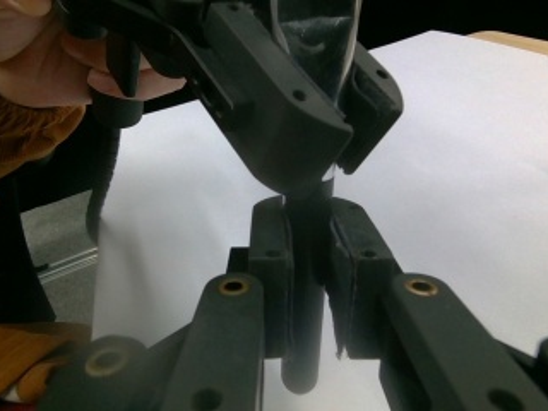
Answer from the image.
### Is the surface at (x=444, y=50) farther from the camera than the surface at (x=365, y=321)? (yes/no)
Yes

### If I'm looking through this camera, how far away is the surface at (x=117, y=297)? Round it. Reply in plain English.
About 10 in from the camera.

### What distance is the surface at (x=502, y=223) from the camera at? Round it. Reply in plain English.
Estimated at 9 in.

